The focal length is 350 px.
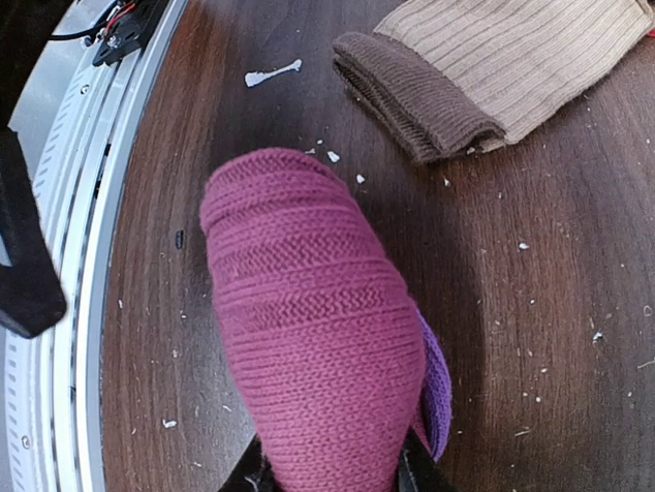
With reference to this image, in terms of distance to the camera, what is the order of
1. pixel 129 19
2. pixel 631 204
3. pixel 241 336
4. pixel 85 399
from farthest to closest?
pixel 129 19, pixel 85 399, pixel 631 204, pixel 241 336

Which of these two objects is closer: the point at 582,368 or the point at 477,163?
the point at 582,368

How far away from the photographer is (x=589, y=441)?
7.3 centimetres

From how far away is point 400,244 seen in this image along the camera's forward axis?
108mm

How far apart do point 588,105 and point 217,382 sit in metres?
0.17

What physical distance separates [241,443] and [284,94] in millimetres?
139

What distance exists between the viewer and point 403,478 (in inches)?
2.41

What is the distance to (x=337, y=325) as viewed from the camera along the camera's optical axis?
58mm

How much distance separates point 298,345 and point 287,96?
11.5 centimetres

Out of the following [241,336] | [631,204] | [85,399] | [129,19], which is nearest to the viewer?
[241,336]

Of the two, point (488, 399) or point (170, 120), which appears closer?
point (488, 399)

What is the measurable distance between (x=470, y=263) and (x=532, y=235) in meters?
0.02

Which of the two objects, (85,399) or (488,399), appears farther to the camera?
(85,399)

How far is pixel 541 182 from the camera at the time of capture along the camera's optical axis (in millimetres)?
96

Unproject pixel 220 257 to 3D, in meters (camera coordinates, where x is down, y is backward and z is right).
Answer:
(0.002, -0.069, -0.022)

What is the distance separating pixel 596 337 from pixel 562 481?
45 millimetres

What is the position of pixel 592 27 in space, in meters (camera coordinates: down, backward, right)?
(-0.085, -0.090, 0.103)

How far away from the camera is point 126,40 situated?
0.20 meters

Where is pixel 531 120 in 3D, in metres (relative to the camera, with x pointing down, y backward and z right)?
(-0.040, -0.094, 0.065)

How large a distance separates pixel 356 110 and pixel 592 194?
89 millimetres

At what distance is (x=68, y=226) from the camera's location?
18.0cm

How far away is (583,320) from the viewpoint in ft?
0.27

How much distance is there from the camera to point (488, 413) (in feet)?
0.28
